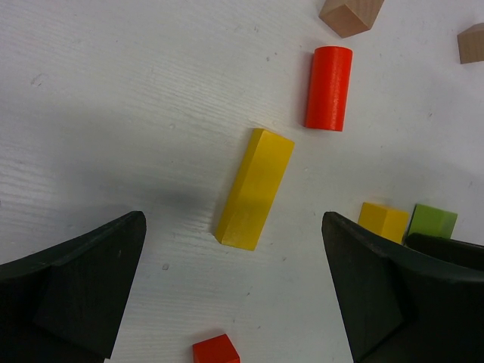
> In a top-to-bottom list of what's in the photo, would the small yellow block seen at (387,222) be placed ahead of the brown block seen at (350,18)?
no
> In a frame centered on the small yellow block seen at (387,222) with image x pointing right, is the x coordinate of the red cube seen at (217,349) positive or negative?
negative
> Camera's-eye view: which sideways move, left or right, would carry the gripper clear of the small yellow block seen at (387,222)?
left
> Suppose the brown block seen at (350,18) gets bumped rightward in the photo. Does that move it toward the centre?
no
> Which would a vertical shutter slit moving right-to-left across the frame expose last, the brown block seen at (350,18) or the red cube seen at (217,349)?
the red cube
> If you cropped rows off the top of the photo one at a time, which of the small yellow block seen at (387,222) or the red cylinder seen at (331,60) would disappear first?
the red cylinder
